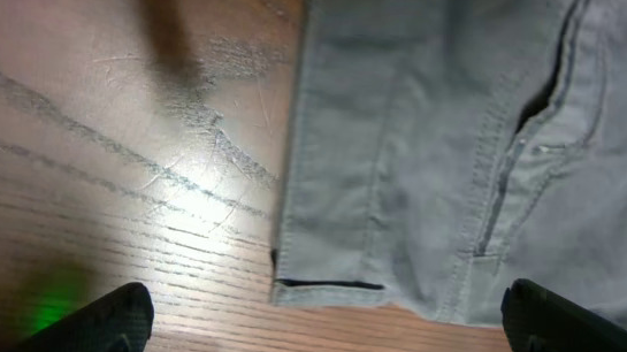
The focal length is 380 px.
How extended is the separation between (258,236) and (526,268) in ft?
0.569

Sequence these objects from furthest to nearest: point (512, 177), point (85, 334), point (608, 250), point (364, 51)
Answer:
1. point (608, 250)
2. point (512, 177)
3. point (364, 51)
4. point (85, 334)

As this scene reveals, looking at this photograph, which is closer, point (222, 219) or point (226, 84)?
point (226, 84)

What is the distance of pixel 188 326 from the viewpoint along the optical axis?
196mm

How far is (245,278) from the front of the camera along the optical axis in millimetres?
190

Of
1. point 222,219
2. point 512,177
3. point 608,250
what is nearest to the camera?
point 222,219

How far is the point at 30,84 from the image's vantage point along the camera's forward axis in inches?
5.11

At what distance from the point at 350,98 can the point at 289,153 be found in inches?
1.38

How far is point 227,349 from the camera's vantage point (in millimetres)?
211

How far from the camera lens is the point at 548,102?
0.179 metres

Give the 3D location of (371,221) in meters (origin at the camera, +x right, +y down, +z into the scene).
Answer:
(0.029, 0.023, 0.190)

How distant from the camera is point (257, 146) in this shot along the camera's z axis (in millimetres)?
158

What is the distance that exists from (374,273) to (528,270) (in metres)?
0.108

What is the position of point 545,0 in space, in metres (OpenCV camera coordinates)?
(0.100, -0.076, 0.154)

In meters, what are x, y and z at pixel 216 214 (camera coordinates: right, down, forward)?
(-0.043, 0.017, 0.169)

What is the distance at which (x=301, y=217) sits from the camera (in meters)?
0.180

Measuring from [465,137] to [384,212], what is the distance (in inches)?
2.12

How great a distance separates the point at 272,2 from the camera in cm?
13.3

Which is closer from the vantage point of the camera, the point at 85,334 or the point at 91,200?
the point at 85,334

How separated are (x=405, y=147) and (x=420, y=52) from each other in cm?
4.4

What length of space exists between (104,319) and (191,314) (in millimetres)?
123

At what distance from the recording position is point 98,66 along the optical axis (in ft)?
0.431

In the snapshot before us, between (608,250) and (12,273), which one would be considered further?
(608,250)
